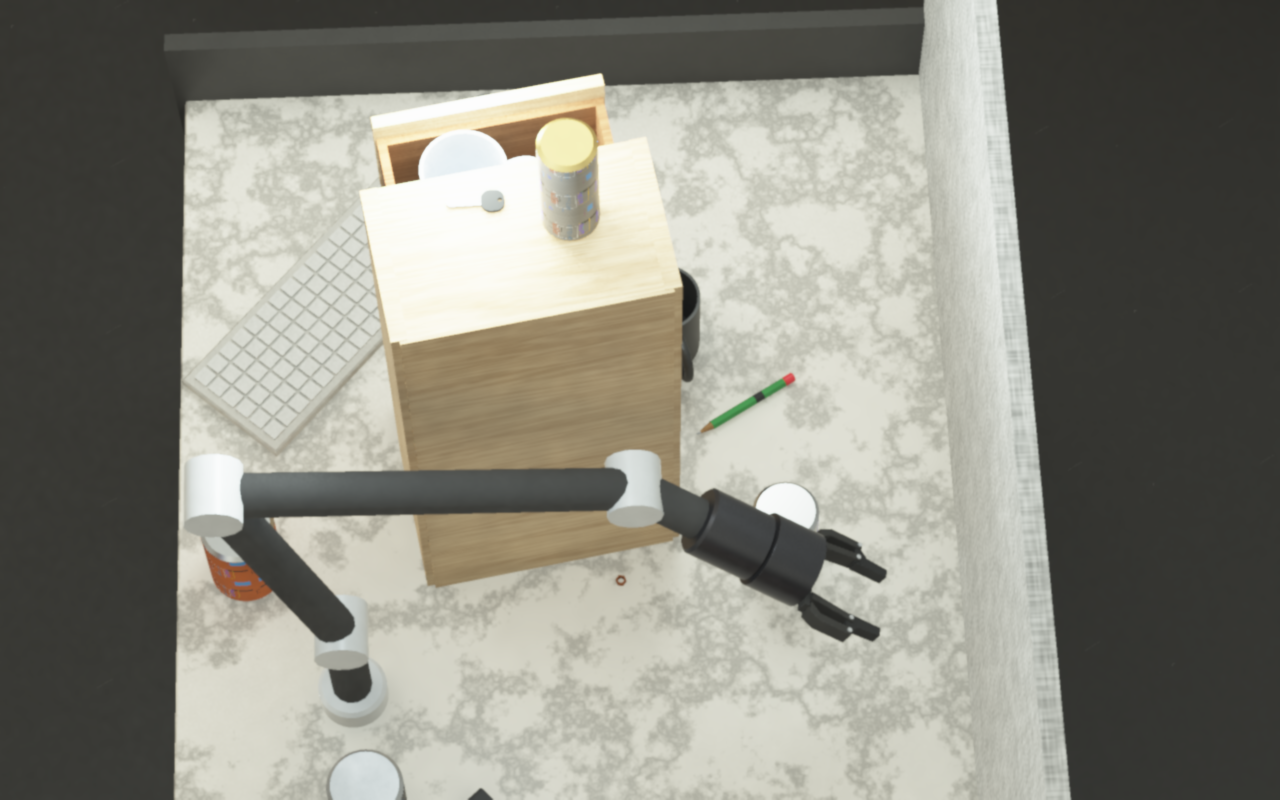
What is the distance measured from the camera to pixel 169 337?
460.2cm

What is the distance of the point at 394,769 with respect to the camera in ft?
11.485

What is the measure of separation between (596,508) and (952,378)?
49.5cm

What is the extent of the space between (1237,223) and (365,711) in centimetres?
156.7

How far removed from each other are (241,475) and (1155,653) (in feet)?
5.163

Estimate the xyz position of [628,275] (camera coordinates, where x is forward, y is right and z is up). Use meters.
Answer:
(3.224, -0.010, 0.109)

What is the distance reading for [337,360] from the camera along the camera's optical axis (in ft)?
12.434

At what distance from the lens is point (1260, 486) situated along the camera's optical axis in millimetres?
4507

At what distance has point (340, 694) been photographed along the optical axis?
359.5 cm

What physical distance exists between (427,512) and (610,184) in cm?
33.7

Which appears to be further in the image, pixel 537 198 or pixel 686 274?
pixel 686 274

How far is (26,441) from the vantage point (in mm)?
4542

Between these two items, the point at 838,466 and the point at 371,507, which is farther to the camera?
the point at 838,466

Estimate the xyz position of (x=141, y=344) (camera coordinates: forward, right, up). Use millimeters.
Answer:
(4598, -624, 70)

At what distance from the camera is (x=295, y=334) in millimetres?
3803

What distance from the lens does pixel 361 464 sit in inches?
147.95

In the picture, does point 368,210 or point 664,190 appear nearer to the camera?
point 368,210
